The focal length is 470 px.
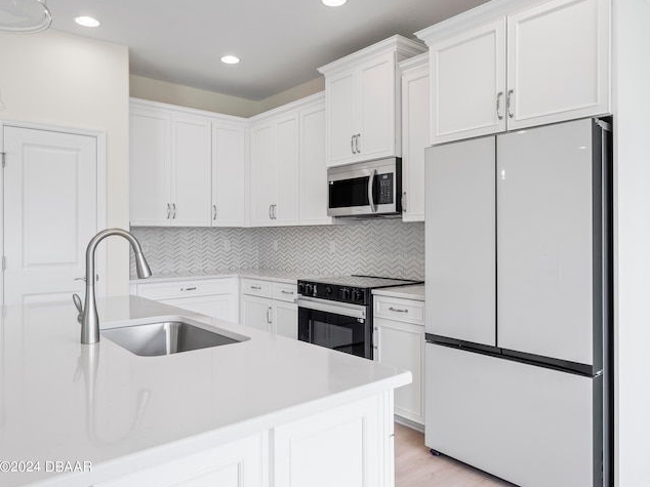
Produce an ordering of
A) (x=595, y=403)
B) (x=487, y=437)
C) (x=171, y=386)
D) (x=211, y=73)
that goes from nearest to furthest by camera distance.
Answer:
1. (x=171, y=386)
2. (x=595, y=403)
3. (x=487, y=437)
4. (x=211, y=73)

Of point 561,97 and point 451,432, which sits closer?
point 561,97

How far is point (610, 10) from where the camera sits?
203cm

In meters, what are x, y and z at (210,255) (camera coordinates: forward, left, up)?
(5.14, 1.24, -0.13)

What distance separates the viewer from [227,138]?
15.8ft

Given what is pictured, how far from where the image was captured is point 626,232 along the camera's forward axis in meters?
2.14

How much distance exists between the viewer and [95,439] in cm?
86

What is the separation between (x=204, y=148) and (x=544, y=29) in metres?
3.29

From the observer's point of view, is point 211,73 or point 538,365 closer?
point 538,365

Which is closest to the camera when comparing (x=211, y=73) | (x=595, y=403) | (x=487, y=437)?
(x=595, y=403)

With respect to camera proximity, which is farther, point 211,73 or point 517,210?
point 211,73

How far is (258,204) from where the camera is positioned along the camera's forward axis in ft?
15.9

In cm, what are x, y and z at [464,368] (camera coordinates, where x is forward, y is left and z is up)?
(254, -75, -67)

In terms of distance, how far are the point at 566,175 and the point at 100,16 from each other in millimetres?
3150

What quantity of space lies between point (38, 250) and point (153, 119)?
157cm

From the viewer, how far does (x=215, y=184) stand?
4.74 m

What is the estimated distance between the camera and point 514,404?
7.60 ft

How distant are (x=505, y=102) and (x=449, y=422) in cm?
175

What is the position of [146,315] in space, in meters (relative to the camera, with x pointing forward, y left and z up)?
(2.12, 0.80, -0.32)

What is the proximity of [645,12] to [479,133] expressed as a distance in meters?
0.94

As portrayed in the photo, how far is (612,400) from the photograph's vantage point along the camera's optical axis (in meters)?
2.10

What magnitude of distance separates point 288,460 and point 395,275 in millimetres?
2878

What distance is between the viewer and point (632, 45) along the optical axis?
216 centimetres
